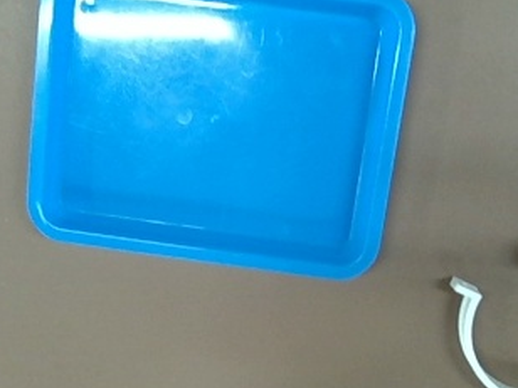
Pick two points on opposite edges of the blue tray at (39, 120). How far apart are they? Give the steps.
Actual size ≈ 33.7 cm
Opposite edges: (34, 97), (400, 138)
Apparent size = √((400 - 34)² + (138 - 97)²) = 368 px
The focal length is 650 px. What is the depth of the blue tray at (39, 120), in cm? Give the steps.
Depth = focal length × actual size / apparent size = 650 × 33.7 / 368 = 59.5 cm
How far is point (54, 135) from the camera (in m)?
0.62
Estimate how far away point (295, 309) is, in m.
0.65
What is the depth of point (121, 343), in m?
0.67
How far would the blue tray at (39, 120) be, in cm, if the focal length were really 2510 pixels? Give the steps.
Depth = focal length × actual size / apparent size = 2510 × 33.7 / 368 = 229.9 cm
